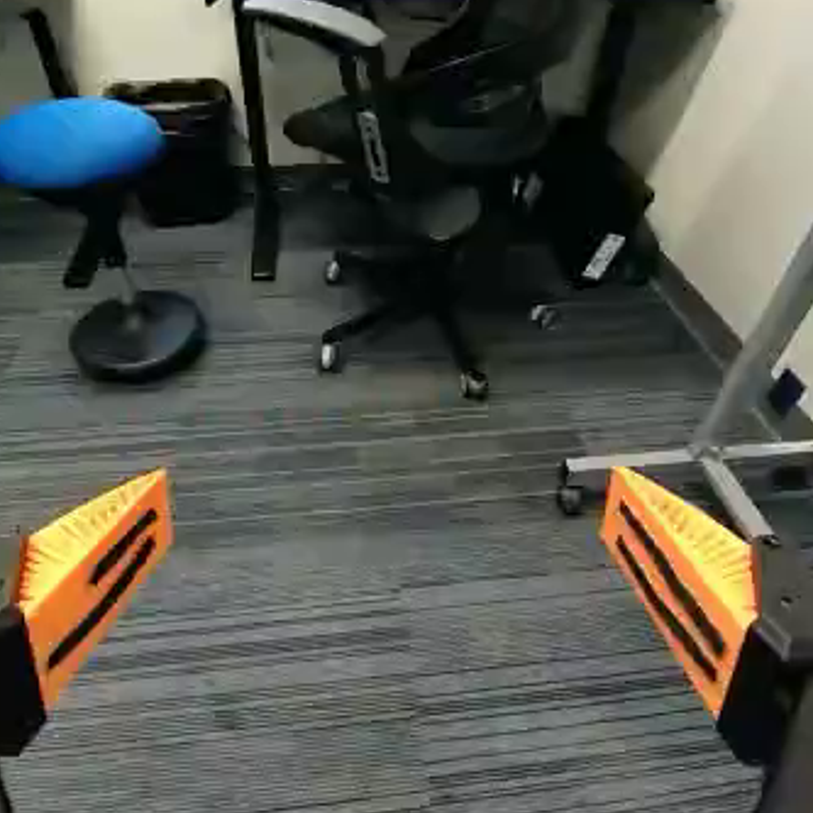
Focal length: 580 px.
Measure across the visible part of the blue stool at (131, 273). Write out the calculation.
Actual span ≈ 61.7 cm
Endpoints: (53, 101), (175, 369)
Span in pixels = √((175 - 53)² + (369 - 101)²) = 294 px
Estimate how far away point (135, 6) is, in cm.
173.7
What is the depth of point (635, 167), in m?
1.812
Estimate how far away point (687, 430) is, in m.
1.330
